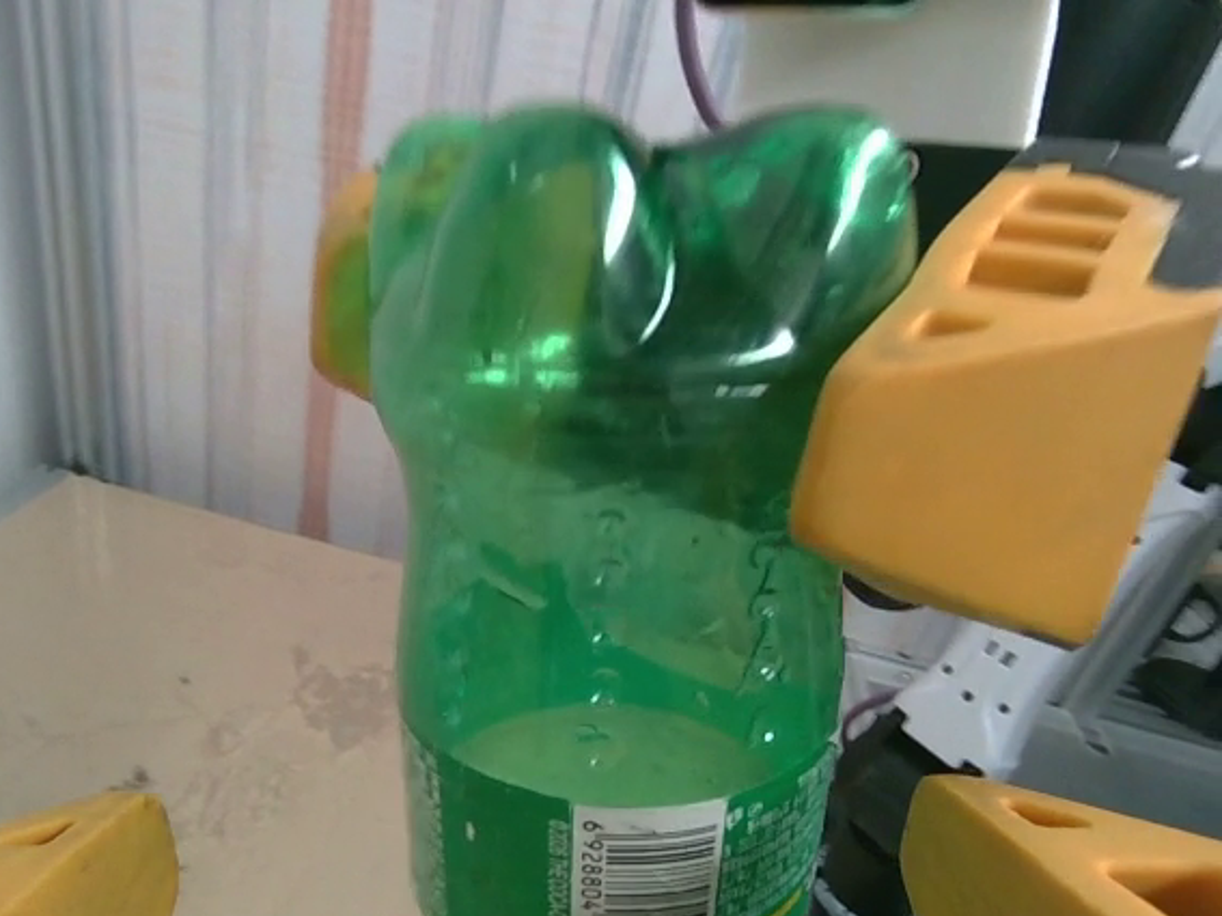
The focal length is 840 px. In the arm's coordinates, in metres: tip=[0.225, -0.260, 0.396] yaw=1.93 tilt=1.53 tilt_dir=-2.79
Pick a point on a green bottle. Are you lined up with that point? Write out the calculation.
Green bottle: pixel (611, 317)
Going straight down, the gripper lands at: (530, 818)
Gap right in the picture ≈ -0.001 m
Gap up in the picture ≈ 0.009 m
Picture right, in the arm's axes = (cos(yaw), sin(yaw)) = (cos(1.93), sin(1.93)) = (-0.352, 0.936)
Picture up, in the arm's axes = (-sin(yaw), cos(yaw)) = (-0.936, -0.352)
Move = gap right × picture right + gap up × picture up = -0.001 × (-0.352, 0.936) + 0.009 × (-0.936, -0.352) = (-0.008, -0.004) m
New position = tip + move = (0.225, -0.260) + (-0.008, -0.004) = (0.217, -0.264) m
Distance to move = √((-0.008)² + (-0.004)²) = 0.009 m
Lined up (within 0.02 m)? 0.009 < 0.02, so yes
